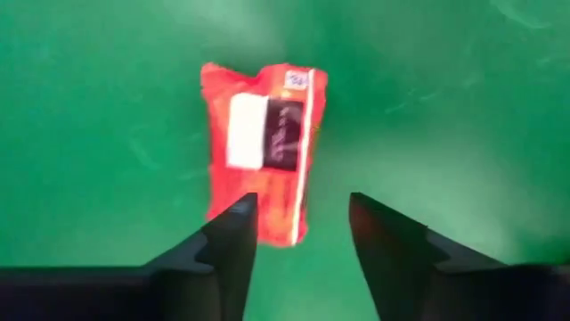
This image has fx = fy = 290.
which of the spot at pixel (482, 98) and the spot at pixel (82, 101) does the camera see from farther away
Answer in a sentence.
Given the spot at pixel (482, 98) and the spot at pixel (82, 101), the farther one from the lens is the spot at pixel (82, 101).
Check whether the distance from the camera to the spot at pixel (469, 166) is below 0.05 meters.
Nope
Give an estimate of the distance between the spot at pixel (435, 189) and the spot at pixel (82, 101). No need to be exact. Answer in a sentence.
In the real scene, the spot at pixel (435, 189) and the spot at pixel (82, 101) are separated by 0.18 meters, point to point.
